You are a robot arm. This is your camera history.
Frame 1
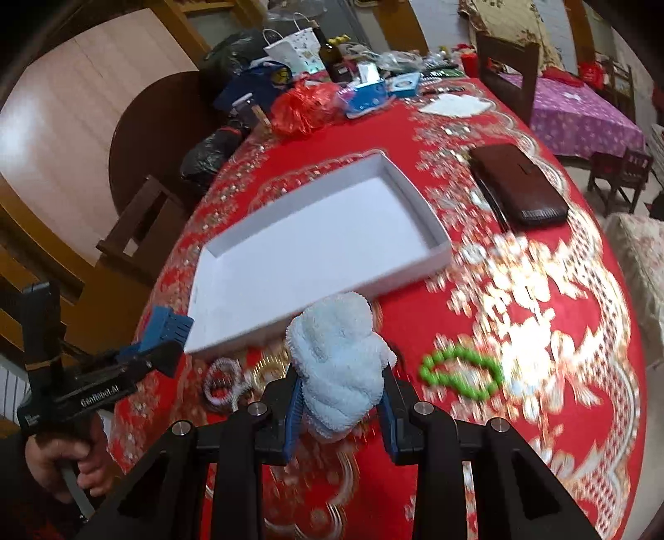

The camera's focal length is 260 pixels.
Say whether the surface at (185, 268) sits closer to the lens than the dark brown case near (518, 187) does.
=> nope
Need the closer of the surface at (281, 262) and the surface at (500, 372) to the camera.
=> the surface at (500, 372)
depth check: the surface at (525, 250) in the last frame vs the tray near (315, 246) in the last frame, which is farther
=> the tray near (315, 246) in the last frame
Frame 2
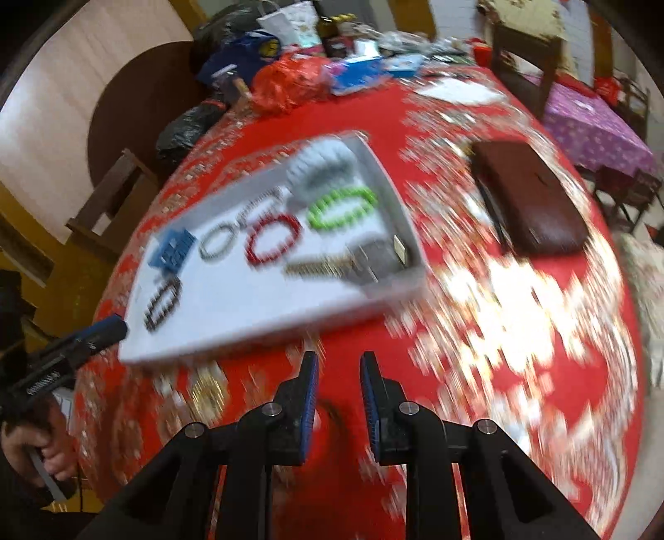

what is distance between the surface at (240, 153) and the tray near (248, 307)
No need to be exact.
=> 15 inches
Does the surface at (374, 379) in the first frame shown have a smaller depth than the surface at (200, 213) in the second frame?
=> yep
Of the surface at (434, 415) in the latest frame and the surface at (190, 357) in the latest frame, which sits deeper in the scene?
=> the surface at (190, 357) in the latest frame
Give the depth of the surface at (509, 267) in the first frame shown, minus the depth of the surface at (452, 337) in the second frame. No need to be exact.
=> 2 inches
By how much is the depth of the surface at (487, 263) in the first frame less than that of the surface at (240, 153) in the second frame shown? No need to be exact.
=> 8 inches
